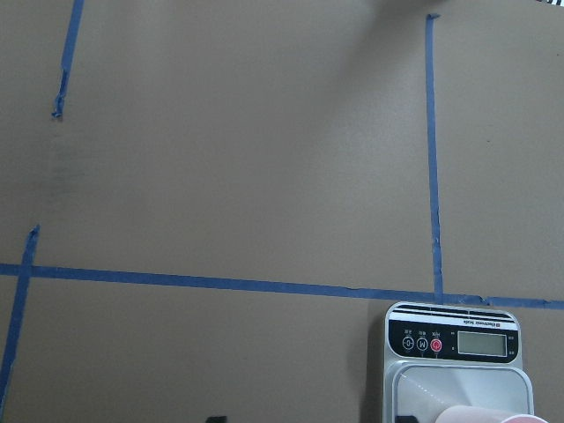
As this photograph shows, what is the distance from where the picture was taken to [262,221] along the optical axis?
411mm

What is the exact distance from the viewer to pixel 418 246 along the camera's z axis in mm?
436

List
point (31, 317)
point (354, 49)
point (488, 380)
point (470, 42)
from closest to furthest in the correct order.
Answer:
point (31, 317) → point (488, 380) → point (354, 49) → point (470, 42)

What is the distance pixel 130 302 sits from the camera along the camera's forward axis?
0.373 m

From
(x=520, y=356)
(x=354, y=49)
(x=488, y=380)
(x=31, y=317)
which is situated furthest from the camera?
(x=354, y=49)

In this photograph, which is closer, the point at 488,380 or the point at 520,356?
the point at 488,380

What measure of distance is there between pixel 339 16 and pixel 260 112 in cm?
15.9

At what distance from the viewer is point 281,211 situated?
41.7 centimetres

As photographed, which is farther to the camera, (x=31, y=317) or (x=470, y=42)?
(x=470, y=42)

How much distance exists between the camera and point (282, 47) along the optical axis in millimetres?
458

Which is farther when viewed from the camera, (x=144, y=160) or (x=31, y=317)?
(x=144, y=160)

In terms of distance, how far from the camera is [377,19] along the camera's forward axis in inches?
19.25

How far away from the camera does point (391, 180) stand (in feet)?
1.467

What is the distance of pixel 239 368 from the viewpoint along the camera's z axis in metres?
0.377

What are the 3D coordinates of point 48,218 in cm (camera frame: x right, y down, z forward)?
(-21.4, 0.5, 37.5)

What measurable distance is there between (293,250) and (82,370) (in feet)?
0.711

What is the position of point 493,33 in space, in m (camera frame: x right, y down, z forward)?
(0.266, -0.228, 0.517)

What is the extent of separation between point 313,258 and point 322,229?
32mm

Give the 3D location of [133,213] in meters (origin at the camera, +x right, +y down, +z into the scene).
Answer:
(-0.142, 0.000, 0.390)

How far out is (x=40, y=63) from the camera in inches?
15.91

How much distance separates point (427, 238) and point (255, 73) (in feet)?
0.845

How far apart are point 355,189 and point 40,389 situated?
34.5 cm

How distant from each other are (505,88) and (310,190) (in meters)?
0.286
